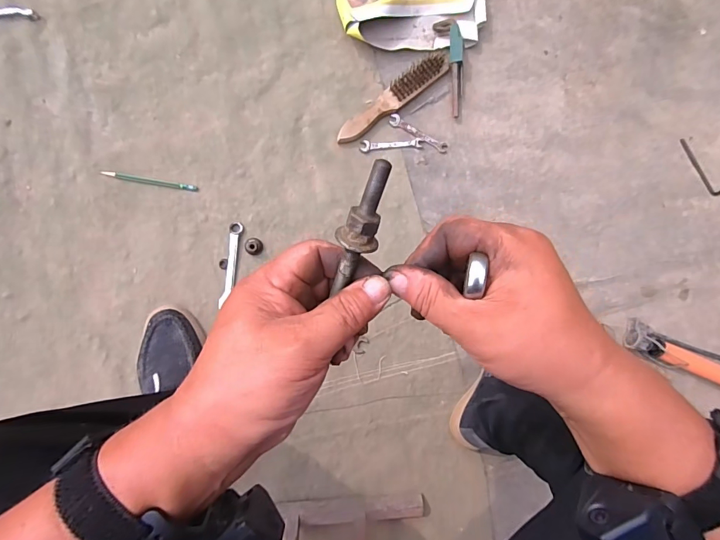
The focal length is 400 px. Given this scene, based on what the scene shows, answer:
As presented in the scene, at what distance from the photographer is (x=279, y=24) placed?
2.431 feet

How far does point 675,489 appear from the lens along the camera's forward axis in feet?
0.621

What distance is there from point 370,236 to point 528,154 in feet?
2.205

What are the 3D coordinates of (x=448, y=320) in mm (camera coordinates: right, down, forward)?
(48, 27, 216)

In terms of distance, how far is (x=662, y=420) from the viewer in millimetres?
191

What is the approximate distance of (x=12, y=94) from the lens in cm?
68.7

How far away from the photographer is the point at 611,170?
0.782 meters

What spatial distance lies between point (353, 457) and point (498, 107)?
2.319 feet

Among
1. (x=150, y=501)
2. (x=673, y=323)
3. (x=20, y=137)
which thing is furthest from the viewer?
(x=673, y=323)

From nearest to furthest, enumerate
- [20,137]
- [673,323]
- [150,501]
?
[150,501] → [20,137] → [673,323]

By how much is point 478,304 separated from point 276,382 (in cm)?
10.8

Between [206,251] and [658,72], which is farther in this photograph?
[658,72]

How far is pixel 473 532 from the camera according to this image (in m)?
0.708

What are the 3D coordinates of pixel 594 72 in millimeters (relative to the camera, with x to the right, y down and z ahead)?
(480, -402, 797)

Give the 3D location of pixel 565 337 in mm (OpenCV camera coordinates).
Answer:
(102, 33, 194)

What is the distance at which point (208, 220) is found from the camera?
71.5 cm

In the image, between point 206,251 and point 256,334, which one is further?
point 206,251

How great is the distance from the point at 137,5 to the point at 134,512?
2.714ft

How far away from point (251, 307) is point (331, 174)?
55.9 cm

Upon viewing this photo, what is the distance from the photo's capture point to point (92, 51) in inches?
27.96

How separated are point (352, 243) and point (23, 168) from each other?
2.420 ft

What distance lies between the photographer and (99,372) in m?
0.684

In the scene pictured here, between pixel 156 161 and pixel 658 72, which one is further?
pixel 658 72
